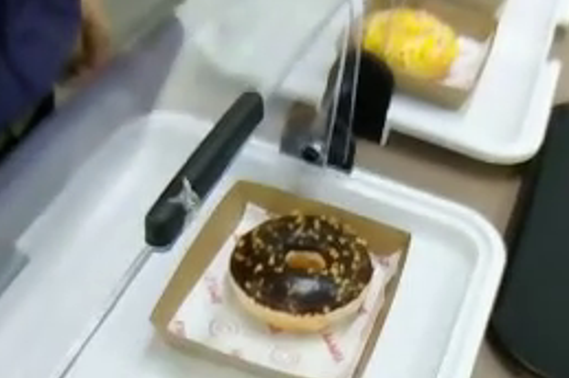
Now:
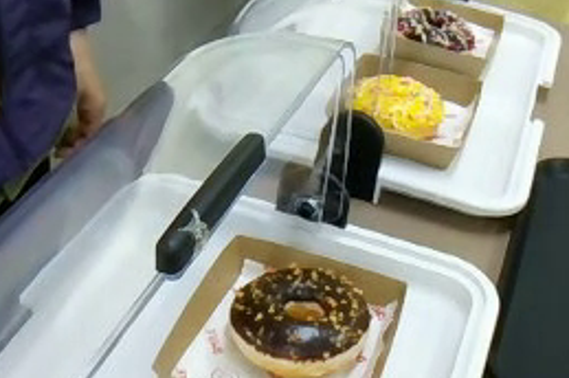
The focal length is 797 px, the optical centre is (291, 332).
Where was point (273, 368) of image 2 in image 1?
[272, 320]
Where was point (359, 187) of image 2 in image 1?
[366, 129]
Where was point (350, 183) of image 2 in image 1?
[357, 126]
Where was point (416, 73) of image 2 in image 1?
[431, 7]
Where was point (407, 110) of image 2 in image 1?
[419, 48]
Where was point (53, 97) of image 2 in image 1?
[58, 29]
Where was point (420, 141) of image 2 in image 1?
[432, 81]
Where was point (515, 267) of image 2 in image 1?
[523, 217]
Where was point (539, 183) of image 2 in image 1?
[553, 129]
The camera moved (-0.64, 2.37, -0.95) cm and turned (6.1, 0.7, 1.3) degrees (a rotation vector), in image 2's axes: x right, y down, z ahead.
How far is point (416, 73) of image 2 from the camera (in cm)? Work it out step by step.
In image 1: (431, 7)
Lens distortion: too large to triangulate
Estimated depth ≈ 82.8 cm
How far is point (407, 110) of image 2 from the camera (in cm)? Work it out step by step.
In image 1: (419, 48)
Lens distortion: too large to triangulate
Estimated depth ≈ 71.9 cm
